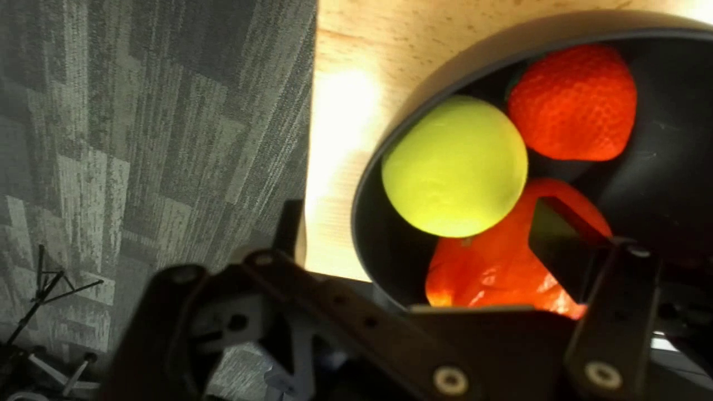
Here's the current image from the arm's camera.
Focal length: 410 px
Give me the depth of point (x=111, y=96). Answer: 127.9 cm
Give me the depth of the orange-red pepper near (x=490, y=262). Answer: 17.8 cm
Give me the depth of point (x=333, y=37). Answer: 18.1 cm
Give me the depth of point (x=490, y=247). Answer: 18.0 cm
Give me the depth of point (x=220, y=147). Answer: 136.9 cm
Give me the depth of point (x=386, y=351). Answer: 7.4 cm
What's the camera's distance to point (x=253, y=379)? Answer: 279.5 cm
